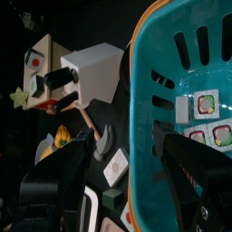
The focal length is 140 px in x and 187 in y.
Question: What's the front-to-back distance from the spot at pixel x=24, y=215 to the spot at pixel x=168, y=89, relative to the camera?
Answer: 20.2 centimetres

Question: Between the spot at pixel x=173, y=174 and the spot at pixel x=24, y=215, how far is it?
Answer: 10.1 centimetres

Question: Roughly how much farther back than the spot at pixel x=215, y=158 is the spot at pixel x=173, y=174?
Answer: 3.4 centimetres

Question: distance the spot at pixel x=215, y=158 and the spot at pixel x=78, y=202
Answer: 9.2 centimetres

Question: whats closer to the camera the spot at pixel x=78, y=202 or the spot at pixel x=204, y=160
Answer: the spot at pixel x=204, y=160

Question: What is the distance between the camera and the spot at pixel x=14, y=8?
Answer: 52.2 centimetres

